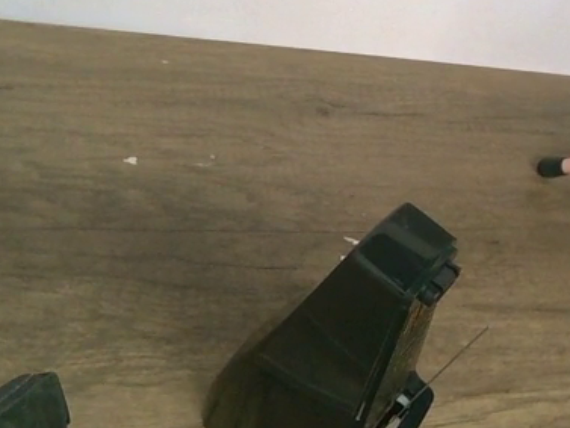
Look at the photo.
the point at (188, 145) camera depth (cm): 49.2
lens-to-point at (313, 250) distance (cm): 44.8
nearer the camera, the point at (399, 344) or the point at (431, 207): point at (399, 344)
